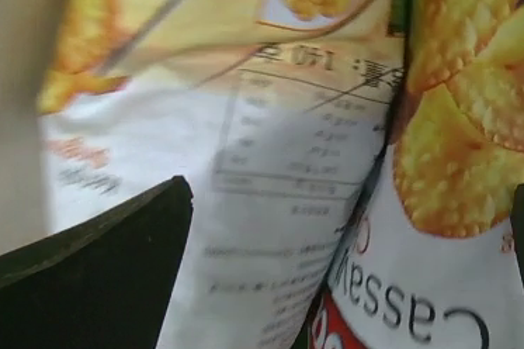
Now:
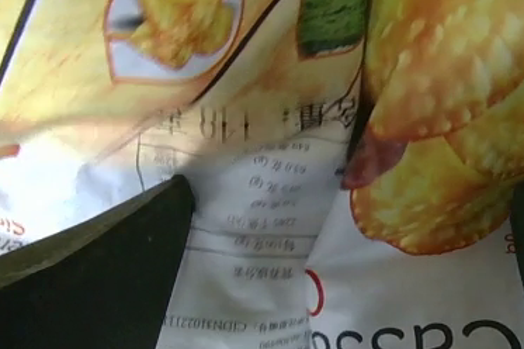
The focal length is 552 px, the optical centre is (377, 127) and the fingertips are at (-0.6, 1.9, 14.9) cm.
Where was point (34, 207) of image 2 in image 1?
[123, 137]
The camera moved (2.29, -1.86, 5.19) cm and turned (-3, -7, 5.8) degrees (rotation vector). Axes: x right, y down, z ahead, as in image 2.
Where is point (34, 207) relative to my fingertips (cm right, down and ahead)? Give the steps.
In image 1: (123, 137)
Lens distortion: small
With the camera's turn undone = (123, 137) rotated by (3, 7, -5.8) degrees = (202, 129)
Parallax in x = 202 - 34 = 168 px
Pixels from centre = 202 - 377 = -175 px
Depth = (focal length * move right - pixels from centre * move ahead) / parallax = (552 * 2.29 - (-175) * 5.19) / 168 = (1264.08 - (-908.25)) / 168 = 2172.33 / 168 = 12.9 cm
Right of the camera = (x - centre x) * depth / focal length = (34 - 377) * 12.9 / 552 = -8.0 cm
Down from the camera = (y - centre y) * depth / focal length = (207 - 127) * 12.9 / 552 = 1.9 cm
Offset = (right, down, depth) - fingertips = (-8.0, 1.9, 12.9) - (-0.6, 1.9, 14.9) = (-7.4, 0.0, -2.0) cm
Would the fingertips close on that exact spot? no
